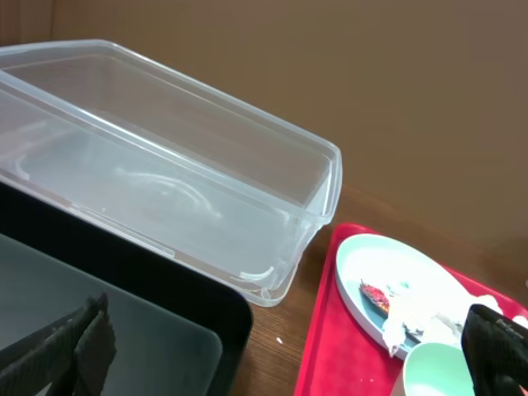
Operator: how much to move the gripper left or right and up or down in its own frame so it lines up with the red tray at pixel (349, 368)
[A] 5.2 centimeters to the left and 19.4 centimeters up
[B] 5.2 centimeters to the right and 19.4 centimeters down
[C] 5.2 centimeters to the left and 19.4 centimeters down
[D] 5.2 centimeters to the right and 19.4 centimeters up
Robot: B
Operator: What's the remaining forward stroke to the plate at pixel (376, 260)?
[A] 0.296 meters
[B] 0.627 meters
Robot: A
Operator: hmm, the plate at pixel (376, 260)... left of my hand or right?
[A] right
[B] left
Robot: A
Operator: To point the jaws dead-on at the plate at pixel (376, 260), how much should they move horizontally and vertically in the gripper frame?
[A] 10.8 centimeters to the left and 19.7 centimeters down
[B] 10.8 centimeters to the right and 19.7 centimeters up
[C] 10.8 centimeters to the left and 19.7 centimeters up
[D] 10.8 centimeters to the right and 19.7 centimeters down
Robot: D
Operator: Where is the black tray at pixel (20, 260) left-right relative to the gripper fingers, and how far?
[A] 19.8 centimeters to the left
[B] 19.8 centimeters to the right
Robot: A
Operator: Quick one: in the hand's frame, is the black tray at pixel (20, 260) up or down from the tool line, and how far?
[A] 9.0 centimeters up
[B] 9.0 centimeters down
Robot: B
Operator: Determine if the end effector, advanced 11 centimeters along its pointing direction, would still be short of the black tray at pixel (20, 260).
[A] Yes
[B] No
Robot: A
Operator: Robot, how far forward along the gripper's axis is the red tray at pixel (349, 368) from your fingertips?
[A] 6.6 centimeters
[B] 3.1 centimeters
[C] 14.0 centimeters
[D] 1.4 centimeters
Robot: C
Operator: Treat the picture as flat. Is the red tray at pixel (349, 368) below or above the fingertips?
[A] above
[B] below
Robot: B
